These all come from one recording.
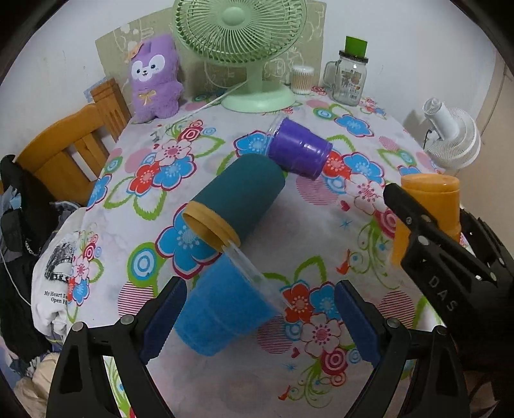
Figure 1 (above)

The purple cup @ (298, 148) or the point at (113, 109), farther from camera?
The point at (113, 109)

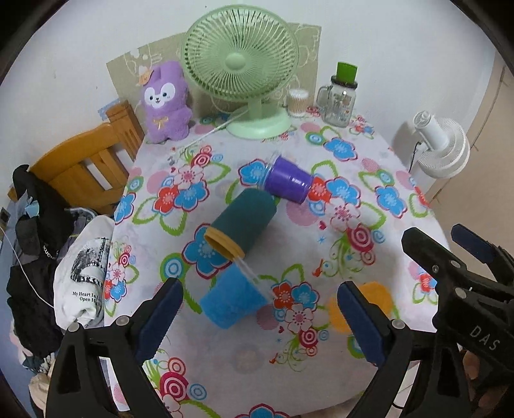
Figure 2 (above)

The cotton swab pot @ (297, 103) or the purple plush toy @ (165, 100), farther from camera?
The cotton swab pot

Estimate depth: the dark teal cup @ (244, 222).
27.8 cm

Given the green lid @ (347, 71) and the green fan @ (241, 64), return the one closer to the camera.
The green fan

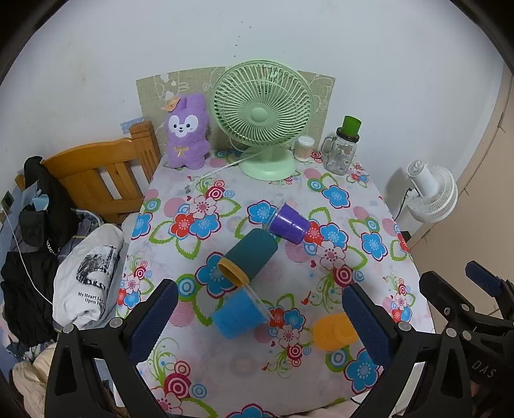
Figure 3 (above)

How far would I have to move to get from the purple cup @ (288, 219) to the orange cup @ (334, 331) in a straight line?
22.8 cm

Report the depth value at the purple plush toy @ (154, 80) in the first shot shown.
30.4 cm

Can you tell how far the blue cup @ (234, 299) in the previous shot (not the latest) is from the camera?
21.5 cm

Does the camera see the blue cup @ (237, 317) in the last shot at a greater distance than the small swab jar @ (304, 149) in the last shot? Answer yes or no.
No

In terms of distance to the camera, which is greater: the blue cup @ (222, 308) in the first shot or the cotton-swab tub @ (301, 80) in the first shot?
The cotton-swab tub

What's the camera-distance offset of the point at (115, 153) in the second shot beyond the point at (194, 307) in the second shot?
27.2 cm

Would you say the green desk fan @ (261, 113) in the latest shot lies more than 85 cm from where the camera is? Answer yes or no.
No

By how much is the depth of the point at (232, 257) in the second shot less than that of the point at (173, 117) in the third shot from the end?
8.8 cm

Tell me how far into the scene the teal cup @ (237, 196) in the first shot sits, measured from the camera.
18.6 cm

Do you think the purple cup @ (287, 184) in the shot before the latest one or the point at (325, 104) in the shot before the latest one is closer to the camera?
The purple cup @ (287, 184) in the shot before the latest one

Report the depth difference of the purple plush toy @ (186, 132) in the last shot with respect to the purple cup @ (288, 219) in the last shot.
8.9 cm

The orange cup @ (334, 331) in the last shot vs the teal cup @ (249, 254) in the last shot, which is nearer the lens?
The orange cup

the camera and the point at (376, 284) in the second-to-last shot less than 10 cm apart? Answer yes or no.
No

